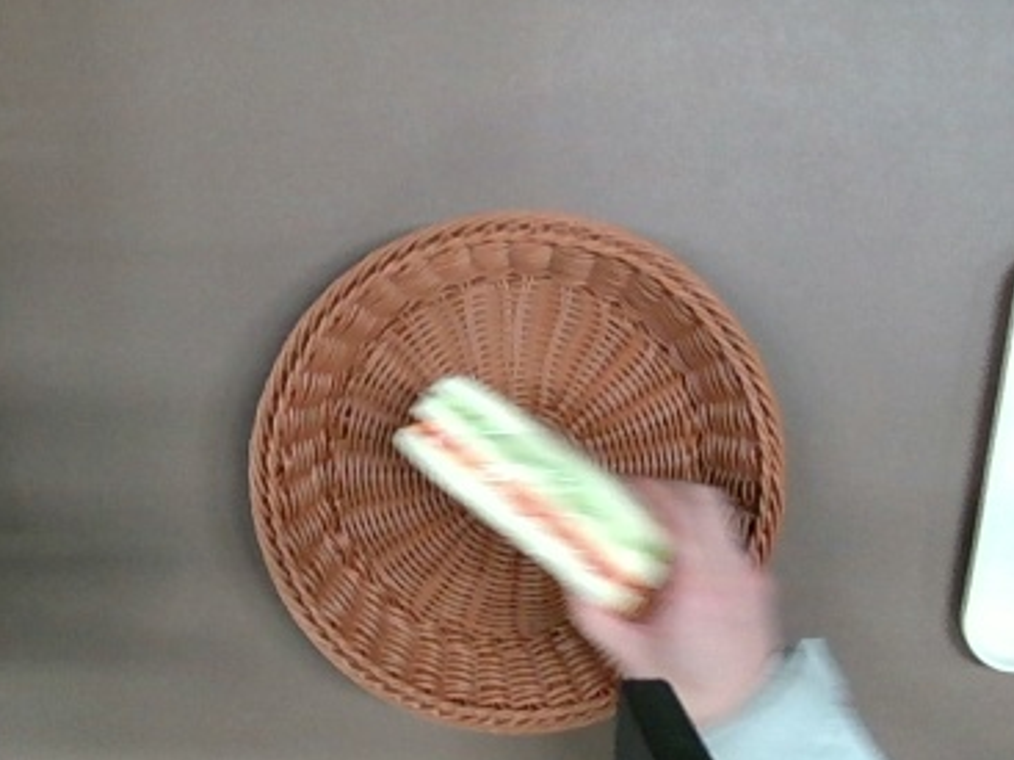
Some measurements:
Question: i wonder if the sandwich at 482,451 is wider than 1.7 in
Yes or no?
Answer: Yes.

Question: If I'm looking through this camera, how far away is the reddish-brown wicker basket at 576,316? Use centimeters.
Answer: 61.7 cm.

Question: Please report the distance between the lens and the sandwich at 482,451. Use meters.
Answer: 0.555 m.

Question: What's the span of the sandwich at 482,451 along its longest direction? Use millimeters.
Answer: 156 mm.

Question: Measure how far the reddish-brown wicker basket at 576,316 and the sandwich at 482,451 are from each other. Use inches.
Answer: 4.3 in.

